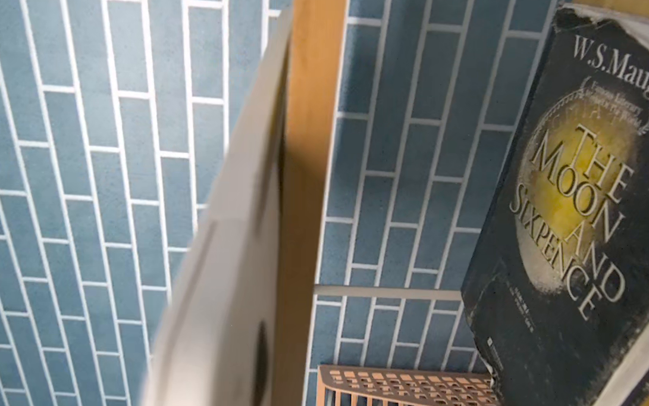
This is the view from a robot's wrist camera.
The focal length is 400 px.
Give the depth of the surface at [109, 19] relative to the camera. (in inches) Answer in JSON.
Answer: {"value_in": 15.6}
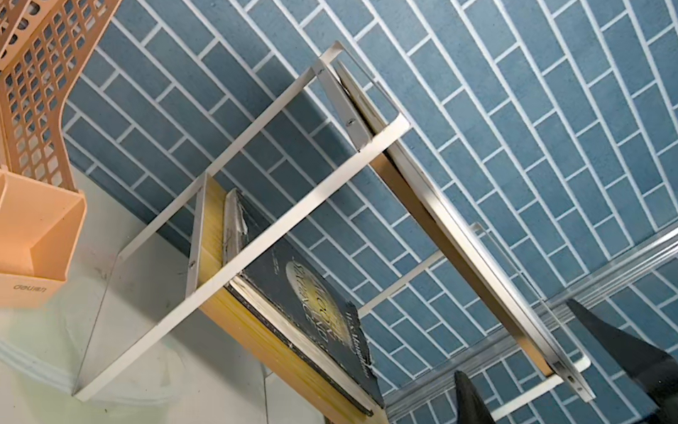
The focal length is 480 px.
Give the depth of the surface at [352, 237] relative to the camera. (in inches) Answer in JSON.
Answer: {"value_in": 33.6}
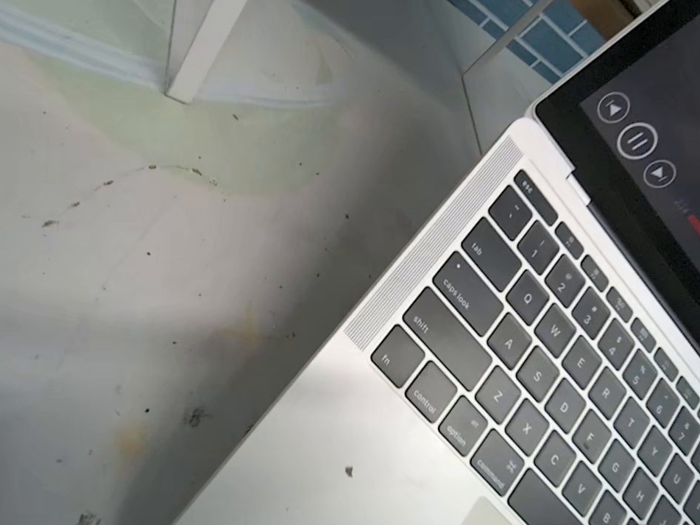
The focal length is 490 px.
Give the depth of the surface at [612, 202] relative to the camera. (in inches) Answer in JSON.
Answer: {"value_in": 8.8}
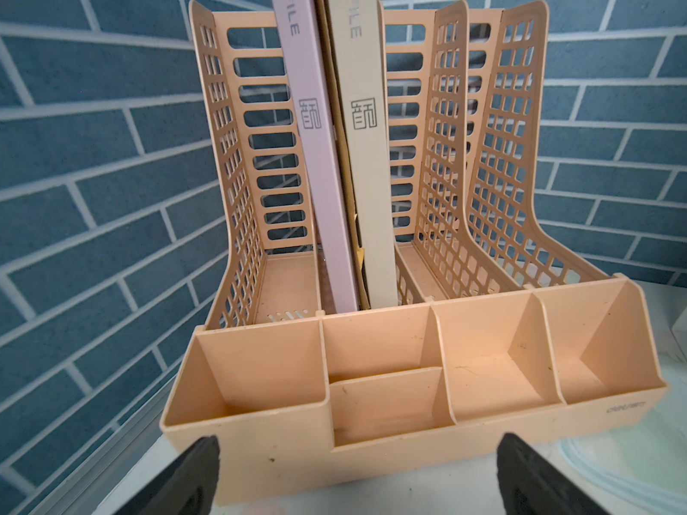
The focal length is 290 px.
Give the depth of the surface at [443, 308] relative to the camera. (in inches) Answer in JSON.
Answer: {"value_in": 8.0}
